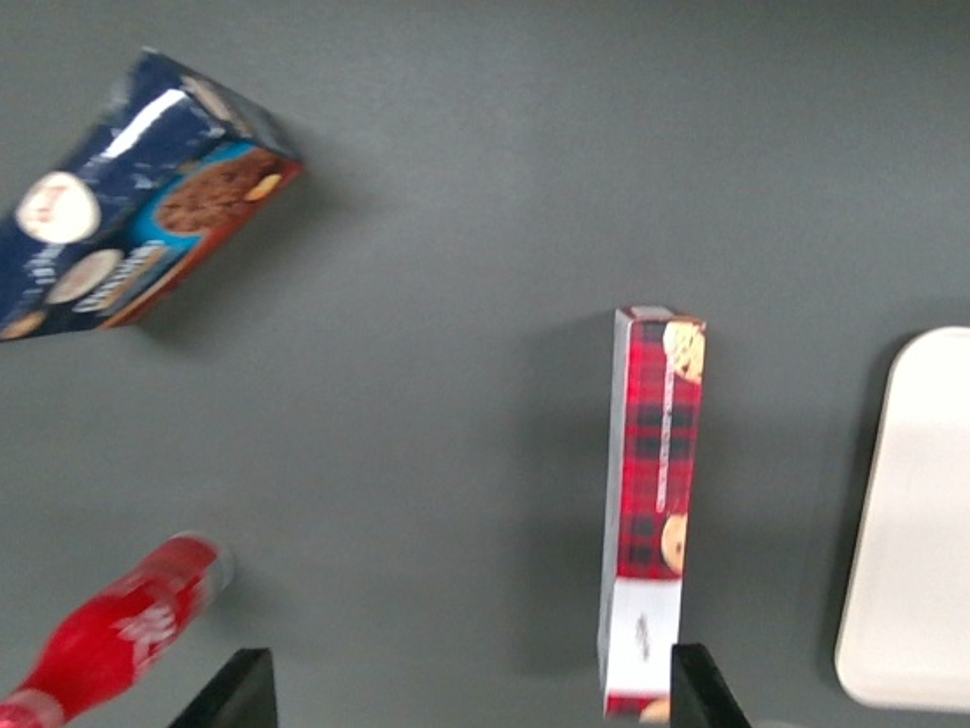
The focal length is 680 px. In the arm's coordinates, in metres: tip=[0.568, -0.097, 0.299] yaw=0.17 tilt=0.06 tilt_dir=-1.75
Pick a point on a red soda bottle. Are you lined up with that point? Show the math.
Red soda bottle: pixel (99, 646)
Where the gripper would land: (504, 413)
Offset right in the picture ≈ -0.199 m
Offset up in the picture ≈ -0.090 m
Picture right, in the arm's axes = (cos(yaw), sin(yaw)) = (cos(0.17), sin(0.17)) = (0.986, 0.169)
Picture up, in the arm's axes = (-sin(yaw), cos(yaw)) = (-0.169, 0.986)
Move = offset right × picture right + offset up × picture up = -0.199 × (0.986, 0.169) + (-0.090) × (-0.169, 0.986) = (-0.181, -0.122) m
New position = tip + move = (0.568, -0.097) + (-0.181, -0.122) = (0.387, -0.219) m
Length of the move = √((-0.181)² + (-0.122)²) = 0.218 m
Lined up (within 0.02 m)? 0.218 ≥ 0.02, so no
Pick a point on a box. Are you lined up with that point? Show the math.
Box: pixel (651, 511)
Where the gripper would land: (504, 413)
Offset right in the picture ≈ 0.080 m
Offset up in the picture ≈ -0.034 m
Picture right, in the arm's axes = (cos(yaw), sin(yaw)) = (cos(0.17), sin(0.17)) = (0.986, 0.169)
Picture up, in the arm's axes = (-sin(yaw), cos(yaw)) = (-0.169, 0.986)
Move = offset right × picture right + offset up × picture up = 0.080 × (0.986, 0.169) + (-0.034) × (-0.169, 0.986) = (0.085, -0.020) m
New position = tip + move = (0.568, -0.097) + (0.085, -0.020) = (0.653, -0.117) m
Length of the move = √(0.085² + (-0.020)²) = 0.087 m
Lined up (within 0.02 m)? 0.087 ≥ 0.02, so no
